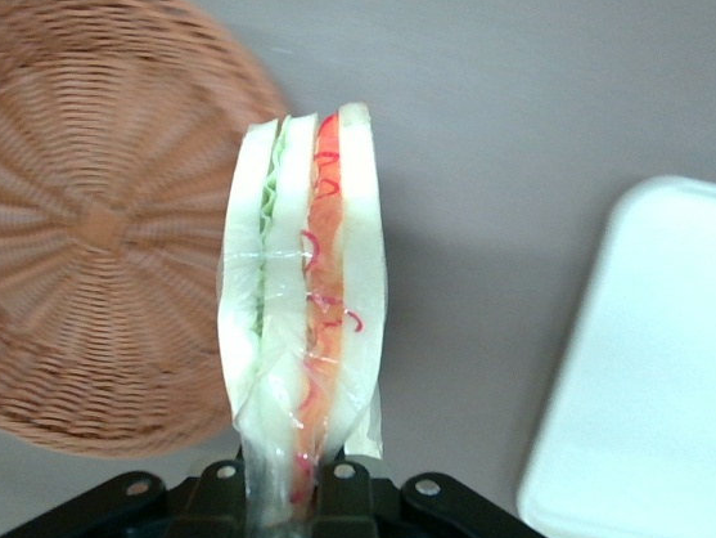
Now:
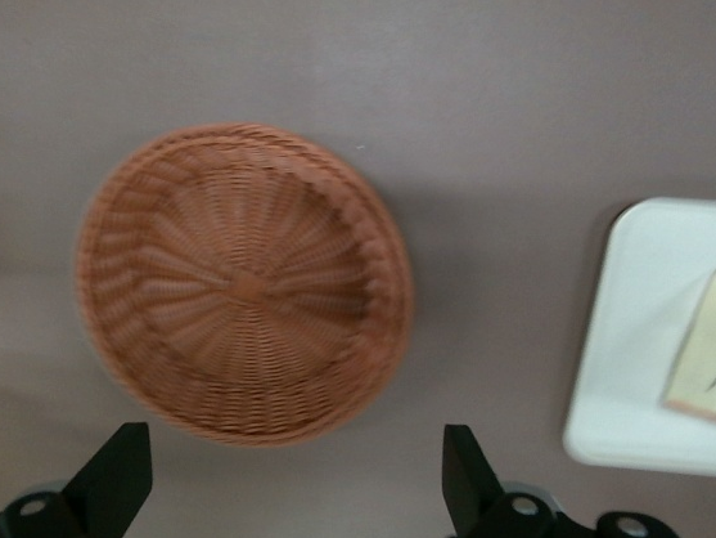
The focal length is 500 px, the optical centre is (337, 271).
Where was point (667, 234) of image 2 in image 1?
[689, 232]
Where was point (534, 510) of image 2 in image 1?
on the gripper
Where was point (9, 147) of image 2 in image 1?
out of view
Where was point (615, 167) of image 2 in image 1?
[628, 127]
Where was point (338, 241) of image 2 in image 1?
hidden
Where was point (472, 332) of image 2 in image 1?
[407, 336]
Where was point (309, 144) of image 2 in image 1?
[187, 6]
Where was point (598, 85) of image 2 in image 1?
[619, 4]
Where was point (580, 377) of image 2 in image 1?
[547, 419]
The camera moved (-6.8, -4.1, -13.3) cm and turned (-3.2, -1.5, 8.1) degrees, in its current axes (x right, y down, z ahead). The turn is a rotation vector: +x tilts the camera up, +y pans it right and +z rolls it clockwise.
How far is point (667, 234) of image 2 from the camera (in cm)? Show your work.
Same point in image 1: (689, 232)
Lens distortion: small
Corrected for the turn = (689, 232) rotated by (3.2, 1.5, -8.1) degrees = (701, 151)
Disparity in y = 151 - 234 = -83 px
Pixels from centre = 151 - 271 = -120 px
Depth = (focal length × move down - pixels from centre × move ahead) / disparity = (500 × (-4.1) - (-120) × (-13.3)) / (-83) = (-2050 - 1596) / (-83) = -3646 / (-83) = 43.9 cm
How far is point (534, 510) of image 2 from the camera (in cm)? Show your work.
Same point in image 1: it moves with the camera, so can't triangulate
Depth by eye ≈ 10.1 cm
